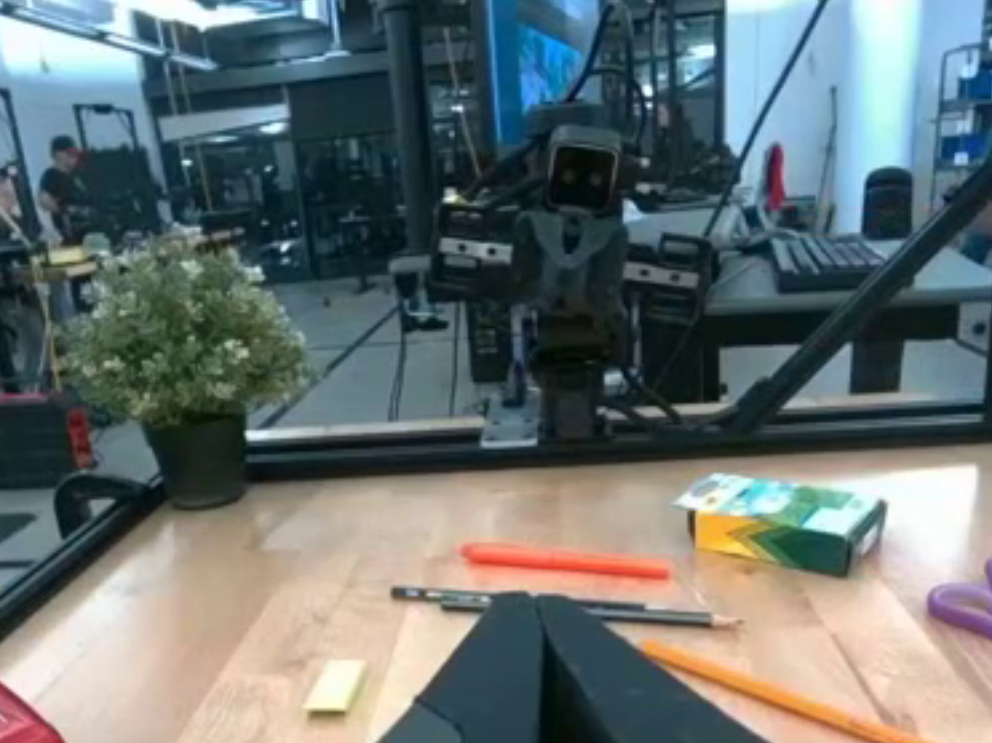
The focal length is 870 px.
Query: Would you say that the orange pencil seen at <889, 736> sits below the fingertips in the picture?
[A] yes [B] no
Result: [A]
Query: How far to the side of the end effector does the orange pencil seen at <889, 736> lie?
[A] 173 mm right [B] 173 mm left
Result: [A]
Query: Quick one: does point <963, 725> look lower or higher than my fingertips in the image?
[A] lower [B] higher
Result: [A]
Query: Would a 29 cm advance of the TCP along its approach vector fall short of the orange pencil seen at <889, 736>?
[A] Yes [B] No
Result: [B]
